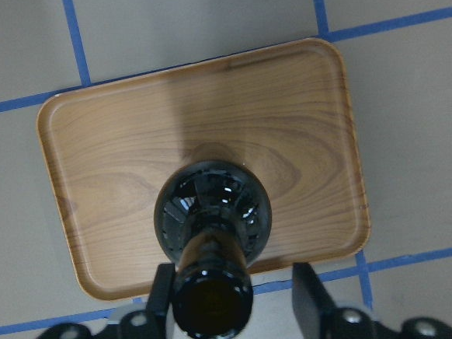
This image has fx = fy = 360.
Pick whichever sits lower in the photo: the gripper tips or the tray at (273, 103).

the gripper tips

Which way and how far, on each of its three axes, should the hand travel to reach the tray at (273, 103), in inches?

right: 2.2 inches / up: 3.4 inches / forward: 8.3 inches

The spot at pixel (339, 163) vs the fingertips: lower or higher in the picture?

higher

